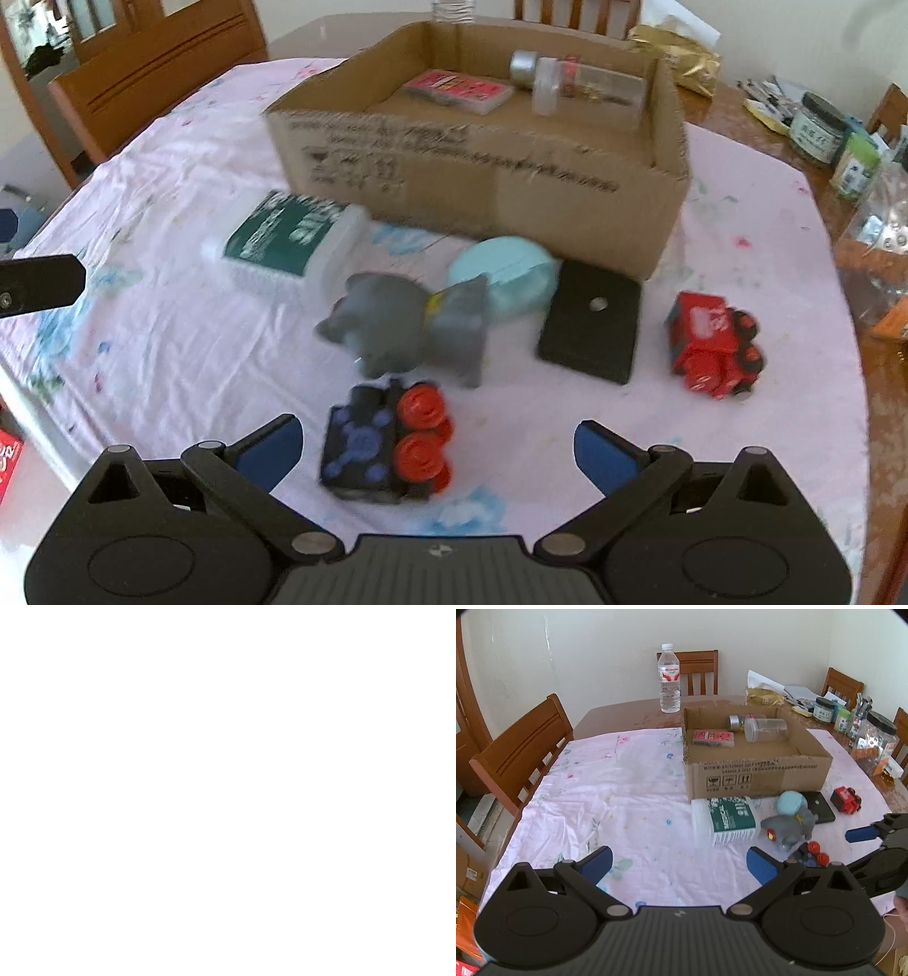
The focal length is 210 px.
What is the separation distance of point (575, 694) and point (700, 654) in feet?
2.928

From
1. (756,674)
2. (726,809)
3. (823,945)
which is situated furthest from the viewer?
(756,674)

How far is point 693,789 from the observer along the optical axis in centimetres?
30.9

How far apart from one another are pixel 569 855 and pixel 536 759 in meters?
0.396

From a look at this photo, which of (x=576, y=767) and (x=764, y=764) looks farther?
(x=576, y=767)

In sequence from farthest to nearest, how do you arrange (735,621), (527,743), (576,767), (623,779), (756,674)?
1. (735,621)
2. (756,674)
3. (527,743)
4. (576,767)
5. (623,779)

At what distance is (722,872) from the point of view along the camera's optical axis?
0.245 m

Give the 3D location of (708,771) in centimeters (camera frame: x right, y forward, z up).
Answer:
(4.1, 28.7, 3.7)

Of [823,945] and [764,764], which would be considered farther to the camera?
[764,764]

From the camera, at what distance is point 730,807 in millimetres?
266

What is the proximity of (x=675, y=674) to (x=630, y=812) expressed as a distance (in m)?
0.436

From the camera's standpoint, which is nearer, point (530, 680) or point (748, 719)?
point (748, 719)

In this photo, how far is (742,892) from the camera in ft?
0.732

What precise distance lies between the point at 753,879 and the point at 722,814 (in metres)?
0.090

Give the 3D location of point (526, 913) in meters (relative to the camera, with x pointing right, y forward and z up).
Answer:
(-0.049, 0.047, -0.037)

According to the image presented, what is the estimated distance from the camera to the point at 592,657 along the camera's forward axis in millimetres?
1067

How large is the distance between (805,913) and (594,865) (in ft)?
0.348

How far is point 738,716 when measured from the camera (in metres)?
0.444

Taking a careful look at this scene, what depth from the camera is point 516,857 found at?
26.3 centimetres

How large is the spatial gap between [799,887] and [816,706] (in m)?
0.699

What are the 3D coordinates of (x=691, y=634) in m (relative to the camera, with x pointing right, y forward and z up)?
(0.072, 1.020, 1.021)

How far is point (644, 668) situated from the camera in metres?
1.166

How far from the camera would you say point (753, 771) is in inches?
11.39
